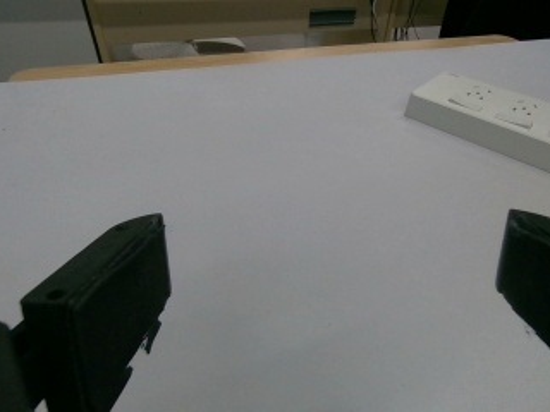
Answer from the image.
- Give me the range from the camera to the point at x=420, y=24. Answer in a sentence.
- The distance from the camera to the point at x=420, y=24 is 157.6 cm.
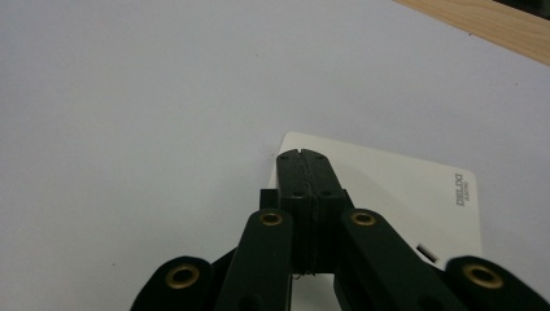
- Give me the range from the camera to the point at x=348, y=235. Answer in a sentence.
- The distance from the camera to the point at x=348, y=235 is 6.5 cm.
